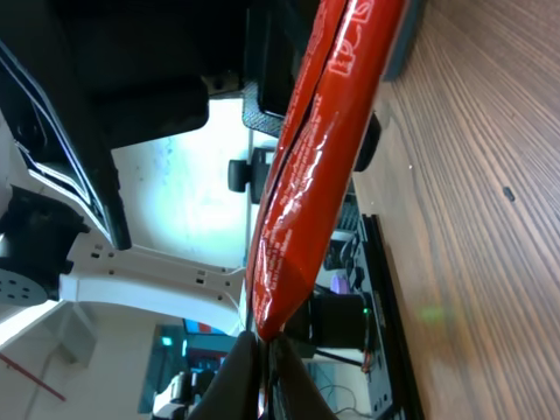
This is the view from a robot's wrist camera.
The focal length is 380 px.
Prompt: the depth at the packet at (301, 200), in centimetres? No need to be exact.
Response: 7 cm

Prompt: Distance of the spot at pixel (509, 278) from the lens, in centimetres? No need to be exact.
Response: 25 cm

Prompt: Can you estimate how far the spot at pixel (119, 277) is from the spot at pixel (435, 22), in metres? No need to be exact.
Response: 0.39 m

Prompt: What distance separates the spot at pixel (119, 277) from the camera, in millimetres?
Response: 350 mm

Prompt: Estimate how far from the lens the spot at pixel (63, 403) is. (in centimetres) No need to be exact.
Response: 355 cm

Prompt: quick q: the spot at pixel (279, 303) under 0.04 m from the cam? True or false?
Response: False

